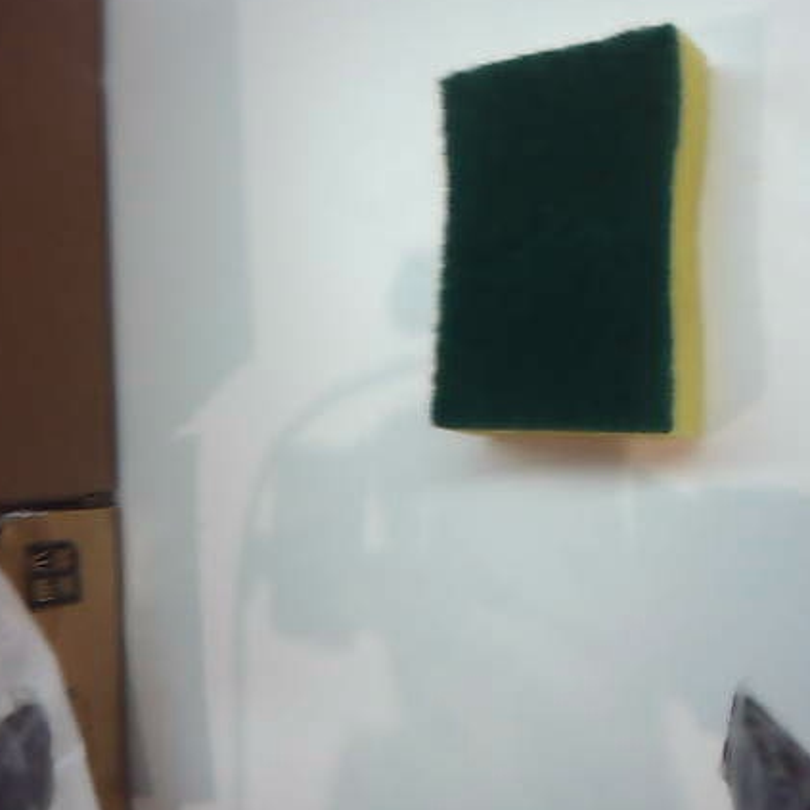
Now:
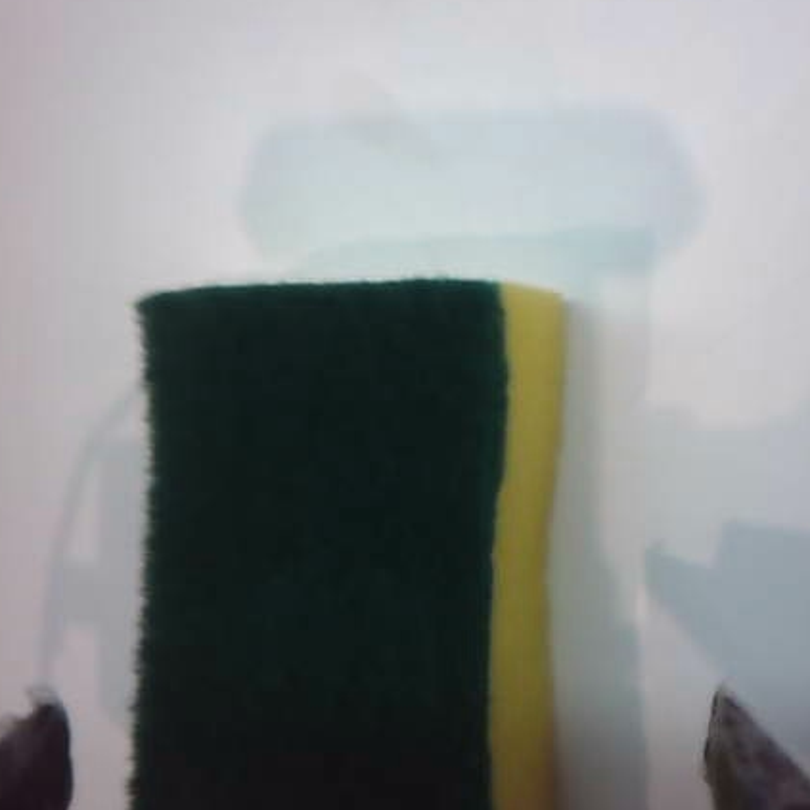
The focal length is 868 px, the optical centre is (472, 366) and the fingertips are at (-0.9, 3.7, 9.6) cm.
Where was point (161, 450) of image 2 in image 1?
[456, 171]
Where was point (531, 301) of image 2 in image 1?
[691, 43]
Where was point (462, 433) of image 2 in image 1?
[653, 116]
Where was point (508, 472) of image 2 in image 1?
[681, 139]
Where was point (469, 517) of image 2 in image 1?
[657, 165]
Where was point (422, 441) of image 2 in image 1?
[627, 125]
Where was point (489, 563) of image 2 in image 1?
[673, 192]
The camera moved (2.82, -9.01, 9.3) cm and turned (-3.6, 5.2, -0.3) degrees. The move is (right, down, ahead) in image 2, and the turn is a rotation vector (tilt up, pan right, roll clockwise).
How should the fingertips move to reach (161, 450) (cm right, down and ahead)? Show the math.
Same point in image 1: (456, 171)
Lens distortion: small
With the camera's turn undone = (456, 171) rotated by (3.6, -5.2, 0.3) degrees = (377, 111)
Parallax in y = 111 − 450 = -339 px
Pixels from centre = 111 − 366 = -255 px
Depth = (focal length × move down − pixels from centre × move ahead) / parallax = (868 × (-9.01) − (-255) × 9.3) / (-339) = (-7820.68 − (-2371.5)) / (-339) = -5449.18 / (-339) = 16.1 cm
Right of the camera = (x − centre x) × depth / focal length = (161 − 472) × 16.1 / 868 = -5.8 cm
Down from the camera = (y − centre y) × depth / focal length = (450 − 366) × 16.1 / 868 = 1.6 cm
Offset = (right, down, depth) − fingertips = (-5.8, 1.6, 16.1) − (-0.9, 3.7, 9.6) = (-4.9, -2.1, 6.5) cm
Between the fingers? no
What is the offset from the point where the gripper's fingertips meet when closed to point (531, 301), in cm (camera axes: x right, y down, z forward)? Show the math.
Same point in image 1: (691, 43)
Lens distortion: small
With the camera's turn undone = (691, 43) rotated by (3.6, -5.2, 0.3) degrees = (615, -13)
Parallax in y = -13 − 301 = -314 px
Pixels from centre = -13 − 366 = -379 px
Depth = (focal length × move down − pixels from centre × move ahead) / parallax = (868 × (-9.01) − (-379) × 9.3) / (-314) = (-7820.68 − (-3524.7)) / (-314) = -4295.98 / (-314) = 13.7 cm
Right of the camera = (x − centre x) × depth / focal length = (531 − 472) × 13.7 / 868 = 0.9 cm
Down from the camera = (y − centre y) × depth / focal length = (301 − 366) × 13.7 / 868 = -1.0 cm
Offset = (right, down, depth) − fingertips = (0.9, -1.0, 13.7) − (-0.9, 3.7, 9.6) = (1.8, -4.7, 4.1) cm
Between the fingers? no
